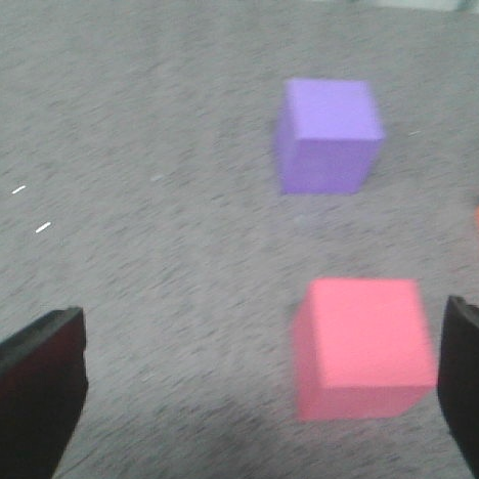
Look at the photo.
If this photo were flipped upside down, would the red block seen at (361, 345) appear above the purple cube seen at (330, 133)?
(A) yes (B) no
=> A
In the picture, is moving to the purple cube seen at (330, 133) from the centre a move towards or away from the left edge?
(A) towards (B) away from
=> B
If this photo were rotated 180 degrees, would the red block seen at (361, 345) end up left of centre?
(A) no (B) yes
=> B
